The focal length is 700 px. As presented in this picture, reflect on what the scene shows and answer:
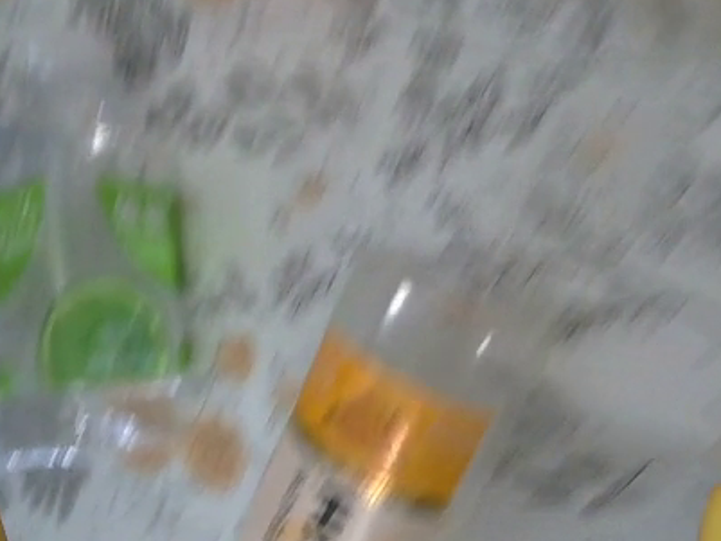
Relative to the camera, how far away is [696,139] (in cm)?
19.0

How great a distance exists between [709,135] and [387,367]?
0.351ft

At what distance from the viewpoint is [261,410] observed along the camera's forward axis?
25.7cm

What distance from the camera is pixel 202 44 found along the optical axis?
280 millimetres

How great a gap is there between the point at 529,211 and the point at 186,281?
0.455 feet

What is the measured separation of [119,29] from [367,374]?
8.51 inches

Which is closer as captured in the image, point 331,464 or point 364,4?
point 331,464

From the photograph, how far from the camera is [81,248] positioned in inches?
9.32

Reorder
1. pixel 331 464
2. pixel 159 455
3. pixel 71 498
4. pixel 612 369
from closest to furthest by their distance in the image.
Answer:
pixel 331 464 < pixel 612 369 < pixel 159 455 < pixel 71 498

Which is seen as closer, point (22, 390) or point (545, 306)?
point (545, 306)

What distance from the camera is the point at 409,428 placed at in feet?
0.55

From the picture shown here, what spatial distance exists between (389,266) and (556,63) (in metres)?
0.08

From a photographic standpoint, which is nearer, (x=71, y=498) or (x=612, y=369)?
(x=612, y=369)

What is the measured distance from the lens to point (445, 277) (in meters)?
0.22

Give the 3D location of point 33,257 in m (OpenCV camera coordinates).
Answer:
(-0.111, -0.004, 0.235)

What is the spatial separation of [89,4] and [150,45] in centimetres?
4.8

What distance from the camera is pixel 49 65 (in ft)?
0.85

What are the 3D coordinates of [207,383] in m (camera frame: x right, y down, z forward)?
(-0.059, 0.044, 0.270)

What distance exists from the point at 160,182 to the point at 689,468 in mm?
216

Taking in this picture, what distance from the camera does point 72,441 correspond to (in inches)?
11.85

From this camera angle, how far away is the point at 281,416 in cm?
25.3

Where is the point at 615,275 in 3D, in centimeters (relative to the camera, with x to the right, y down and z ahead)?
(7.2, 0.1, 19.9)

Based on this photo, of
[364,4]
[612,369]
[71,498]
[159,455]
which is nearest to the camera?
[612,369]
